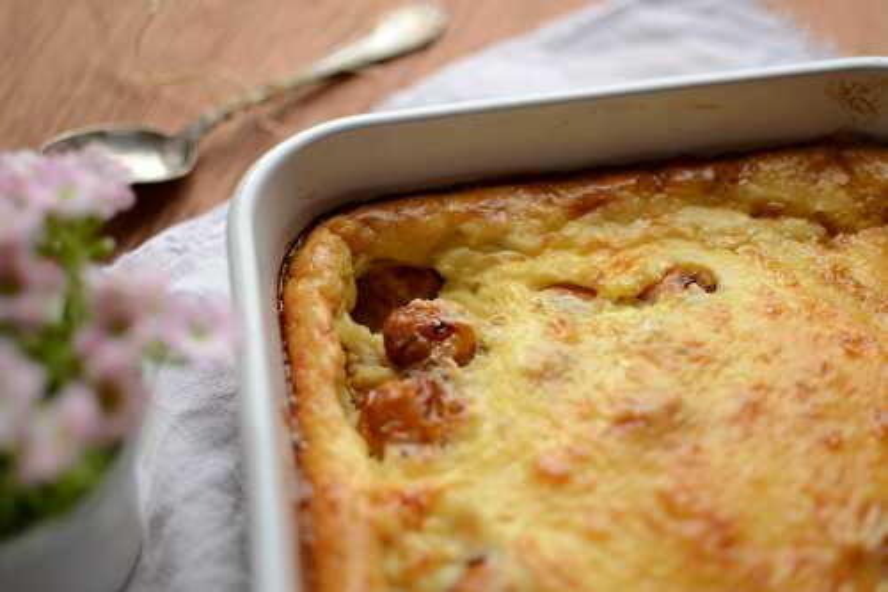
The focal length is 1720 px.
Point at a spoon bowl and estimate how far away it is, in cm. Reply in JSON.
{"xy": [135, 150], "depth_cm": 66.5}
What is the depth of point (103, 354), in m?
0.439
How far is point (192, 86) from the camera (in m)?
0.692
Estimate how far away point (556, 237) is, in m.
0.577
